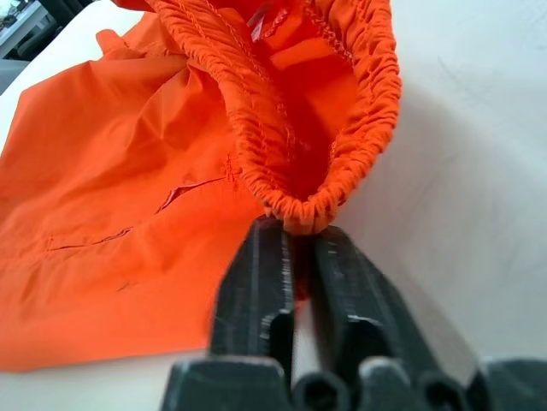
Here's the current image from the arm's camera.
Which is closer to the camera if you compare the point at (37, 214) and the point at (379, 122)?
Looks like the point at (379, 122).
Range to the point at (447, 151)? A rough figure will do.
About 0.13 m.
Identify the one closer to the camera: the point at (35, 220) or the point at (252, 139).
It's the point at (252, 139).
Tell which is farther away: the point at (73, 117) or the point at (261, 264).
The point at (73, 117) is deeper.
How far does the point at (37, 214) sit from the point at (261, 264)? A rough figure will do.
Around 0.21 m.
If you measured straight from the point at (35, 220) to the point at (447, 151) with a ruler, what would you get? A rough figure will do.
It's about 0.24 m.
